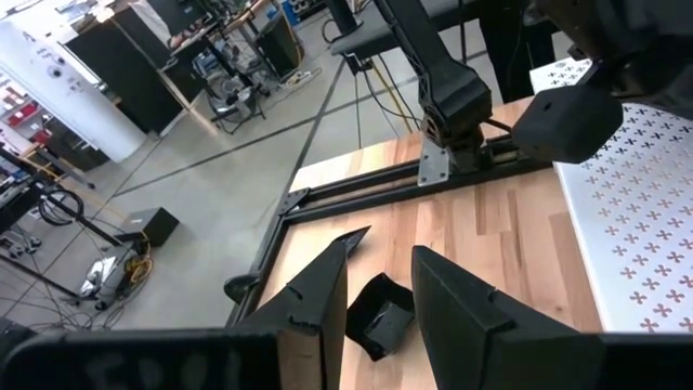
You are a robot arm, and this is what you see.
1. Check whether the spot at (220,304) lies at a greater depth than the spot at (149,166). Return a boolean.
false
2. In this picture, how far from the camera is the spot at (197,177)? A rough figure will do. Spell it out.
three hundred seventy-nine centimetres
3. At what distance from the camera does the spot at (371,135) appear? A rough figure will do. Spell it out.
two hundred sixty centimetres
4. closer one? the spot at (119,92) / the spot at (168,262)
the spot at (168,262)
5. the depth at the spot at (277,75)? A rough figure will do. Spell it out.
four hundred sixty centimetres
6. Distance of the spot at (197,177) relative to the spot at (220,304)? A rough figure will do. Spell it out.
two hundred seven centimetres
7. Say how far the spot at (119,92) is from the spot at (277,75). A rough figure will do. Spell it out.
two hundred eleven centimetres
